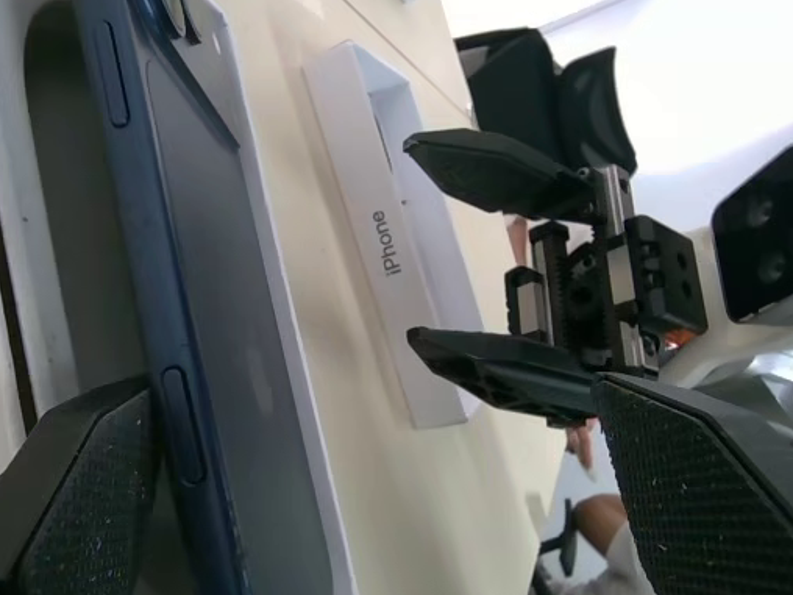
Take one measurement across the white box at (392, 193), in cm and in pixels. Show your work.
True size: about 18.7 cm
Opposite edges: (346, 42), (462, 421)
Size in the image = sqrt((462 - 346)^2 + (421 - 42)^2) = 396 px
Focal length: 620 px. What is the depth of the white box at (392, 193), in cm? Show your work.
Depth = focal length * true size / size in the image = 620 * 18.7 / 396 = 29.3 cm
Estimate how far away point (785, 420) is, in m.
0.238
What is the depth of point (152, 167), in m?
0.091
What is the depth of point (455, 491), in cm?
31.3
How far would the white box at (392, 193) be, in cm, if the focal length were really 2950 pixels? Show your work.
Depth = focal length * true size / size in the image = 2950 * 18.7 / 396 = 139.3 cm
